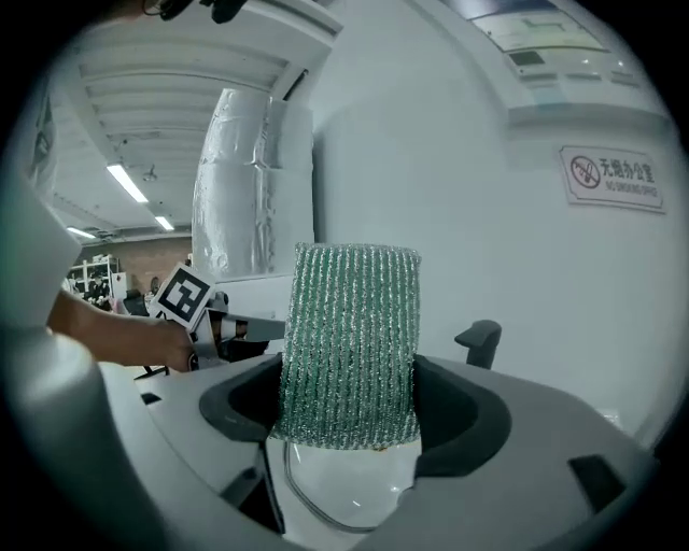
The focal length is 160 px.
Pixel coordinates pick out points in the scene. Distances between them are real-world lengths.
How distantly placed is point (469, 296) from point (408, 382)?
291 mm

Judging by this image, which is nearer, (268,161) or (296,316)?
(296,316)

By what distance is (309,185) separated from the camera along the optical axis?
0.51m

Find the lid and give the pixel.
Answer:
(345, 497)

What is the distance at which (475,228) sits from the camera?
0.26 m

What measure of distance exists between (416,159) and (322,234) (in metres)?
0.40

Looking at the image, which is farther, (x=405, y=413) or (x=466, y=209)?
(x=466, y=209)

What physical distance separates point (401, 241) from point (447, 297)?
168mm

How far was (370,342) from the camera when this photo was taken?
0.08 meters

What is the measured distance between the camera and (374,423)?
65 mm

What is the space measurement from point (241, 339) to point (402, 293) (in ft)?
0.69

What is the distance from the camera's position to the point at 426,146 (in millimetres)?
301

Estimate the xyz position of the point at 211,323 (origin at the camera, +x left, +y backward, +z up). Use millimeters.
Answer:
(169, -165, -60)

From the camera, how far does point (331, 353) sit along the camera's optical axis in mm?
75

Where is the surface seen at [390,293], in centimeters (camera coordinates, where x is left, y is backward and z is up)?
(-2.5, -8.9, -1.0)

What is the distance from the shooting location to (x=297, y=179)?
0.48 meters

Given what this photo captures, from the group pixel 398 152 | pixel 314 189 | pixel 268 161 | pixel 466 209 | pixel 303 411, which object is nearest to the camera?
pixel 303 411

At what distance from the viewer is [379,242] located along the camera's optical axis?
42.5 cm
